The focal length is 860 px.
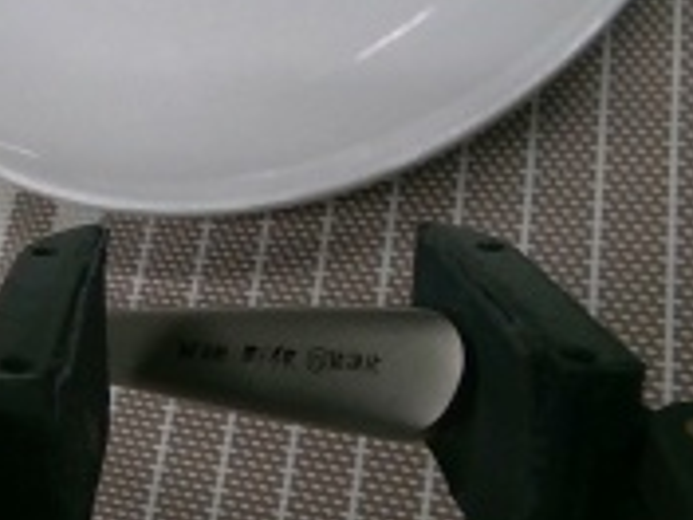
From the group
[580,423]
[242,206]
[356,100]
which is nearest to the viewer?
[580,423]

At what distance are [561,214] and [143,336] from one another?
0.092m

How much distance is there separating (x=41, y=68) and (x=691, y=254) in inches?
5.60

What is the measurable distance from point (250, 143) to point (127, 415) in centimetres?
6.1

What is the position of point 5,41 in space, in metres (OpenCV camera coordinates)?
(-0.082, -0.053, 0.195)

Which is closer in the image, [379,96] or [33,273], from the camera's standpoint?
[33,273]

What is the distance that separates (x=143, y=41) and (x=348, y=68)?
49 mm

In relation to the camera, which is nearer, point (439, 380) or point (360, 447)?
point (439, 380)

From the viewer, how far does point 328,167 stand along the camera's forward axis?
0.164 meters

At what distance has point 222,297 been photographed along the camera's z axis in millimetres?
177

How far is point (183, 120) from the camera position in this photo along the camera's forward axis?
0.604ft

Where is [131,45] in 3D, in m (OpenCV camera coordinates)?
(-0.051, -0.051, 0.195)

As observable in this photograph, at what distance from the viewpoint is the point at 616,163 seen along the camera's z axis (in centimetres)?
17.8

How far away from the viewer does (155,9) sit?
0.648ft

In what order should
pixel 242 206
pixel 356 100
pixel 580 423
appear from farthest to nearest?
1. pixel 356 100
2. pixel 242 206
3. pixel 580 423

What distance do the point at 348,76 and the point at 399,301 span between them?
50 mm

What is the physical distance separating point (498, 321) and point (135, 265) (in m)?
0.111

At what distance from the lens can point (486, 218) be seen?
177 mm

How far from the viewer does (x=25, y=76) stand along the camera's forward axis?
0.623 ft

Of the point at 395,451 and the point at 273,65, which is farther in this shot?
the point at 273,65

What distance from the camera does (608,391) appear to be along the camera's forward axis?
0.254 ft

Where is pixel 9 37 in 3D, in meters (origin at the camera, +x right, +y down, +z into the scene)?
(-0.081, -0.054, 0.196)

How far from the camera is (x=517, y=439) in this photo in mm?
81
